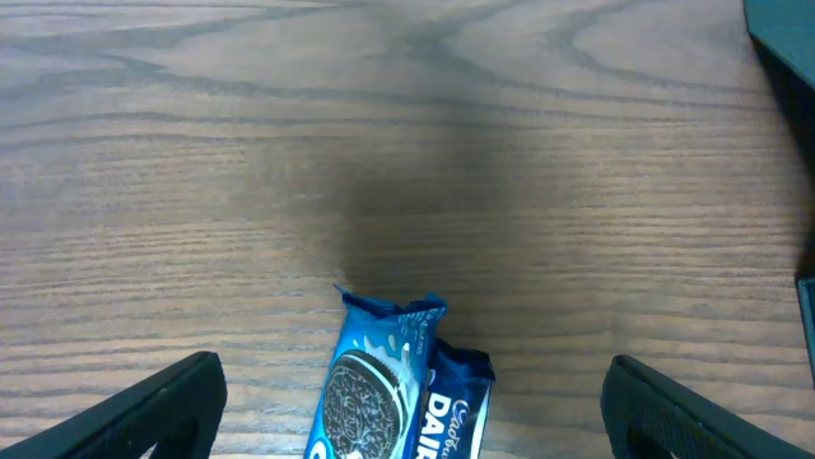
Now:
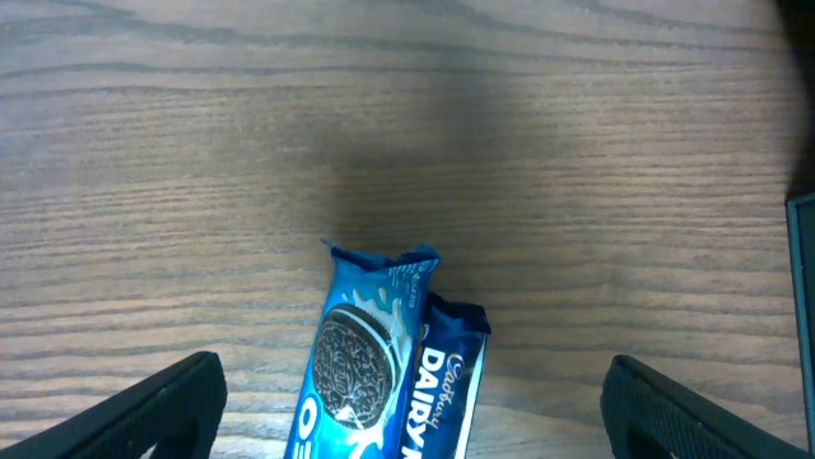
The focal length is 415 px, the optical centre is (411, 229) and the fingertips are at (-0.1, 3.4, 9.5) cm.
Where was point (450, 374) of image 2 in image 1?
[455, 420]
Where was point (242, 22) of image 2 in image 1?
[264, 76]
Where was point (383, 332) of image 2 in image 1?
[392, 378]
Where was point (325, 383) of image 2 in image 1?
[335, 427]
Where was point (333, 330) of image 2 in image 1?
[343, 375]
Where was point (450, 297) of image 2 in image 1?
[455, 343]
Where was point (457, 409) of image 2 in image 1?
[462, 455]
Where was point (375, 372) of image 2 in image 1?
[383, 418]
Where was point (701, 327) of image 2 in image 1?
[700, 375]
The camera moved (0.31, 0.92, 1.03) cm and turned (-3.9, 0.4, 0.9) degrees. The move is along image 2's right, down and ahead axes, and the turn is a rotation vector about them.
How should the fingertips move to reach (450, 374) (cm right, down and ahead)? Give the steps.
In image 1: (455, 420)
Lens distortion: small
With the camera's turn undone = (455, 420) rotated by (3.9, -0.4, -0.9) degrees = (454, 386)
Shift in y = 386 - 374 = 12 px
Pixels from centre = 386 - 229 = 157 px
Depth = (focal length * move down - pixels from centre * move ahead) / shift = (415 * 0.92 - 157 * 1.03) / 12 = (381.8 - 161.71) / 12 = 220.09 / 12 = 18.3 cm
Right of the camera = (x - centre x) * depth / focal length = (450 - 411) * 18.3 / 415 = 1.7 cm
Down from the camera = (y - centre y) * depth / focal length = (374 - 229) * 18.3 / 415 = 6.4 cm
Offset = (right, down, depth) - fingertips = (1.7, 6.4, 18.3) - (-0.1, 3.4, 9.5) = (1.8, 3.0, 8.8) cm
Is that point where the fingertips would close? no
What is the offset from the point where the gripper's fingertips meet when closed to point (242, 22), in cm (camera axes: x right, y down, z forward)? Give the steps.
In image 1: (264, 76)
Lens distortion: small
With the camera's turn undone = (264, 76) rotated by (3.9, -0.4, -0.9) degrees = (254, 45)
Shift in y = 45 - 22 = 23 px
Pixels from centre = 45 - 229 = -184 px
Depth = (focal length * move down - pixels from centre * move ahead) / shift = (415 * 0.92 - (-184) * 1.03) / 23 = (381.8 - (-189.52)) / 23 = 571.32 / 23 = 24.8 cm
Right of the camera: about -10.2 cm
Down from the camera: about -12.5 cm
Offset = (right, down, depth) - fingertips = (-10.2, -12.5, 24.8) - (-0.1, 3.4, 9.5) = (-10.1, -15.9, 15.3) cm
Is that point where the fingertips would close? no
